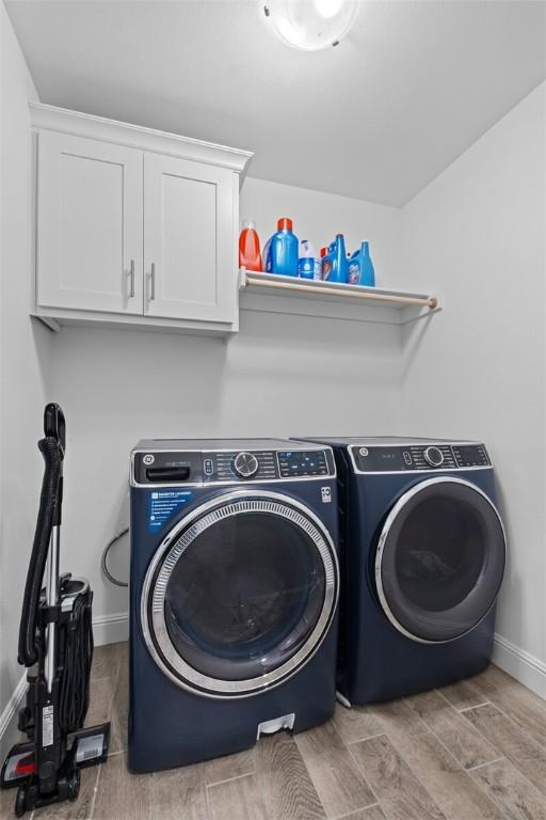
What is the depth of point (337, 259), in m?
2.176
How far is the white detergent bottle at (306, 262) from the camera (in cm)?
213.5
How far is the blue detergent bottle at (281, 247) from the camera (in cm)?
205.3
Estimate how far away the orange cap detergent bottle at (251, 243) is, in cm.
205.5
